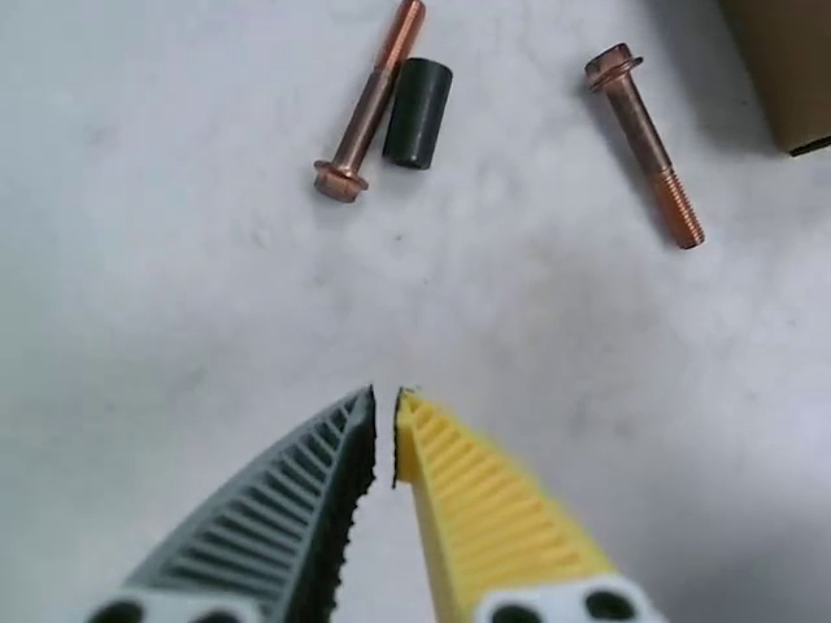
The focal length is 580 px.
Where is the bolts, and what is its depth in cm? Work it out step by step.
Pixel: (647, 143)
Edges: (608, 49), (675, 243)
Size in the image = sqrt((675 - 608)^2 + (243 - 49)^2) = 205 px
True size: about 7.3 cm
Depth = focal length * true size / size in the image = 580 * 7.3 / 205 = 20.7 cm
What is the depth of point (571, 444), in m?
0.223
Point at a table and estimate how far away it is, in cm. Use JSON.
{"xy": [157, 258], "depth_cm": 22.9}
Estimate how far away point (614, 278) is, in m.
0.220
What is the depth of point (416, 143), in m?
0.208
